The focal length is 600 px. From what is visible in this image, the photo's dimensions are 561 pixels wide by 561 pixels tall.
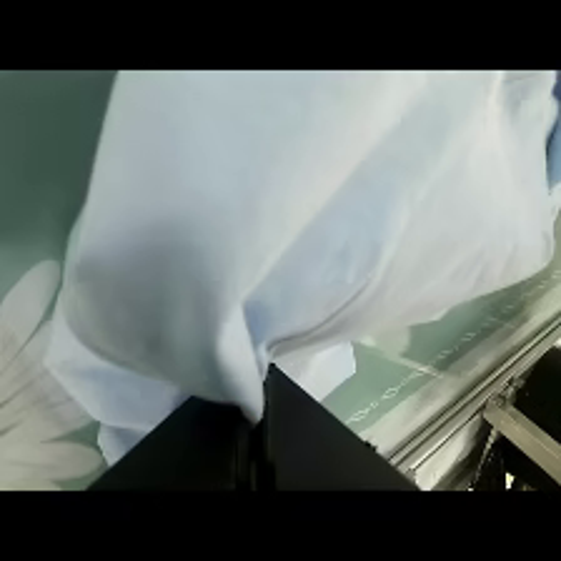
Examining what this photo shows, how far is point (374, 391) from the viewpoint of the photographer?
1.229ft

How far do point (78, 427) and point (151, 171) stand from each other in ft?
0.295

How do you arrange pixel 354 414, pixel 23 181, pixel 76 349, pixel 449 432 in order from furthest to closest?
pixel 449 432 → pixel 354 414 → pixel 76 349 → pixel 23 181

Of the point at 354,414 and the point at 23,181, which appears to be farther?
the point at 354,414

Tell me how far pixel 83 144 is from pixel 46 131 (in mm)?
11

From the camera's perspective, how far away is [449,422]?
503 mm

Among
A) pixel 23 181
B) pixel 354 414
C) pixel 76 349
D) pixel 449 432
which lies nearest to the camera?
pixel 23 181

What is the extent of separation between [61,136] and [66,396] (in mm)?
85

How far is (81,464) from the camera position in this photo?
0.691 feet

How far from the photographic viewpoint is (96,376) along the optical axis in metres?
0.198

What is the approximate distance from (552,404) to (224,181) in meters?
0.483

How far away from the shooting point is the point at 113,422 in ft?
0.676

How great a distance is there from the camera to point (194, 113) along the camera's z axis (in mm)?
184

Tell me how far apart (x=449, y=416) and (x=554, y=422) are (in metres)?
0.131

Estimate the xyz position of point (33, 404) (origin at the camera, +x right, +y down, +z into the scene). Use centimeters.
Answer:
(-7.1, 3.6, 18.7)

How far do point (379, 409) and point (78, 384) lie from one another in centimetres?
24.5

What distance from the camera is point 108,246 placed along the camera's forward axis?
0.598ft

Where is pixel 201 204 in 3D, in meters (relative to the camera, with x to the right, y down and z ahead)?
(-0.020, -0.029, 0.201)

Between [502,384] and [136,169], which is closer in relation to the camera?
[136,169]

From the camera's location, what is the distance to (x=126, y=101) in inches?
6.54

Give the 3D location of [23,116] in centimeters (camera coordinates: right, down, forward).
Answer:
(-5.8, -4.3, 14.8)

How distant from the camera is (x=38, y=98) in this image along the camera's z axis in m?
0.149

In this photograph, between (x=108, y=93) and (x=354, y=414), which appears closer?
(x=108, y=93)
